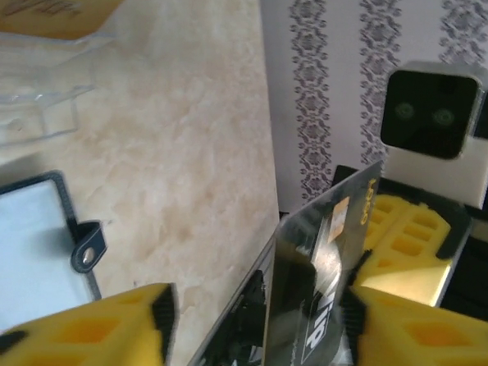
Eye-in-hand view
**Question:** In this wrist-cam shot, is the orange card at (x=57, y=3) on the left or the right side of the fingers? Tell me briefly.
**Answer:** The orange card at (x=57, y=3) lies to the gripper's left.

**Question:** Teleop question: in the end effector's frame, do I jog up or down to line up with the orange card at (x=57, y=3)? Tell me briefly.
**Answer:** Go up.

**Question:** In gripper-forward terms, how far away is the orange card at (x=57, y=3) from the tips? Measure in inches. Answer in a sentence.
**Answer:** Projected onto the approach axis, the distance from the fingertips to the orange card at (x=57, y=3) comes to 3.6 in.

